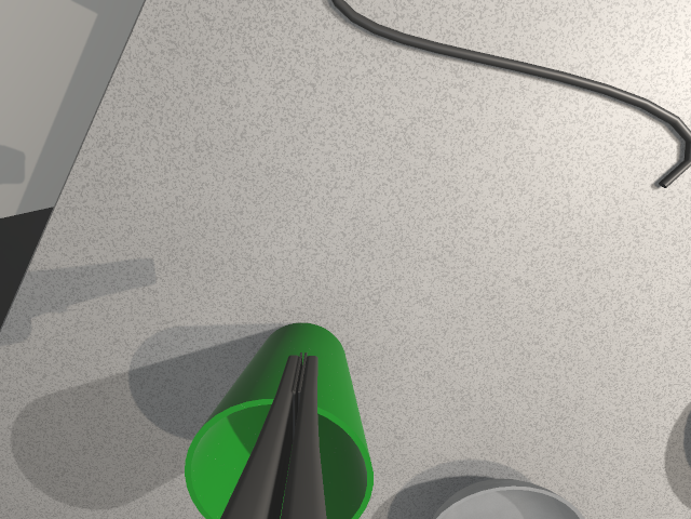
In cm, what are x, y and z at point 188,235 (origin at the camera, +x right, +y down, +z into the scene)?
(-10.4, -1.6, 26.2)

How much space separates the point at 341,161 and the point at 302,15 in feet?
0.275

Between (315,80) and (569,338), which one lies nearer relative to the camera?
(315,80)

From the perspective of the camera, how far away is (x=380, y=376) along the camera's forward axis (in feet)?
0.958

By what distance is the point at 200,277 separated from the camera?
0.271 meters

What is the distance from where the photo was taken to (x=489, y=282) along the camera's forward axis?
0.888 ft

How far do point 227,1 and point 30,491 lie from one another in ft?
1.314

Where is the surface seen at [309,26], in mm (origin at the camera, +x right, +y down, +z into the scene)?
(-21, -134, 227)

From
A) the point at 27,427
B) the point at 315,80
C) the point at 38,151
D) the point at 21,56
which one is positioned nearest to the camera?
the point at 315,80

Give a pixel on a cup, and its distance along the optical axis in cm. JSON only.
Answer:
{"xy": [243, 427], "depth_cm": 24.3}

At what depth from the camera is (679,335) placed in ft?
0.922

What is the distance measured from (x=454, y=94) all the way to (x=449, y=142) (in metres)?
0.027

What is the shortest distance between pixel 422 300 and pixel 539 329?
0.087 meters

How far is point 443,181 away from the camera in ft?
0.824

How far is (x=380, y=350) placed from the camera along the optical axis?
28.6 centimetres

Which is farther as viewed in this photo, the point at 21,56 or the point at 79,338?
the point at 21,56

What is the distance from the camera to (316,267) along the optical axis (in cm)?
26.8

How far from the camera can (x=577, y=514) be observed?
0.285 meters
